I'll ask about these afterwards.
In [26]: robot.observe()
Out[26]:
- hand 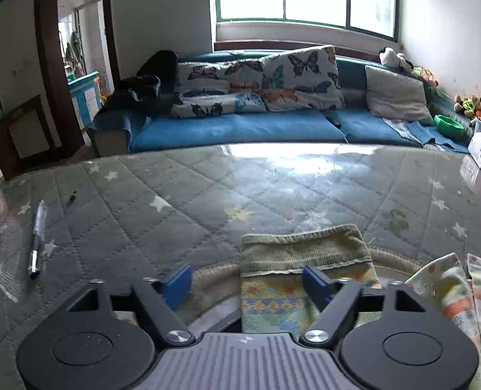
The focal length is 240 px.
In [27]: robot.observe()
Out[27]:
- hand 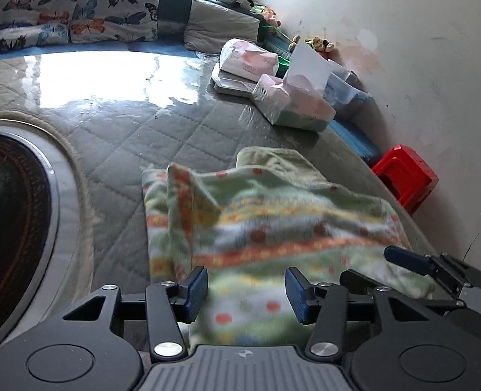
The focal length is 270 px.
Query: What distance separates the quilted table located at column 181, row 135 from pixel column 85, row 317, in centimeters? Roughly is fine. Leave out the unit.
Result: 25
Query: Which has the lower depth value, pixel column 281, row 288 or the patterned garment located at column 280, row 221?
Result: pixel column 281, row 288
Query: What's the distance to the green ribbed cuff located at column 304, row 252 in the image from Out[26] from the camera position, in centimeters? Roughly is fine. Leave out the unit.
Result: 18
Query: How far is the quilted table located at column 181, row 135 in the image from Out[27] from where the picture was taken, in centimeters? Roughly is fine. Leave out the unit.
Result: 30
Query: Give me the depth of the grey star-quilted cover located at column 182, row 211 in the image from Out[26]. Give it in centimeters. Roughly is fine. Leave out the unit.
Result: 23
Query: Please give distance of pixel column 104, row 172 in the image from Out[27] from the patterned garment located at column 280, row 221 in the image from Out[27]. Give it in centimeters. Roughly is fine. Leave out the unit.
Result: 16
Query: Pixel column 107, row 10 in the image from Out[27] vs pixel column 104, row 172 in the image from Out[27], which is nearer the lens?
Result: pixel column 104, row 172 in the image from Out[27]
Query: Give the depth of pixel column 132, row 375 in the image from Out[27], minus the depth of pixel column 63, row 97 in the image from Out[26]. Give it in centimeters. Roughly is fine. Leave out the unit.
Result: -167
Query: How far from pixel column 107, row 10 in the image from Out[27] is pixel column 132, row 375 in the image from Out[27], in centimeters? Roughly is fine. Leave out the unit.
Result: 184
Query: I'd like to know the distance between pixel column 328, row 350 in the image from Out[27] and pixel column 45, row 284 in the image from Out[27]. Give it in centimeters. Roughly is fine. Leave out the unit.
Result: 17
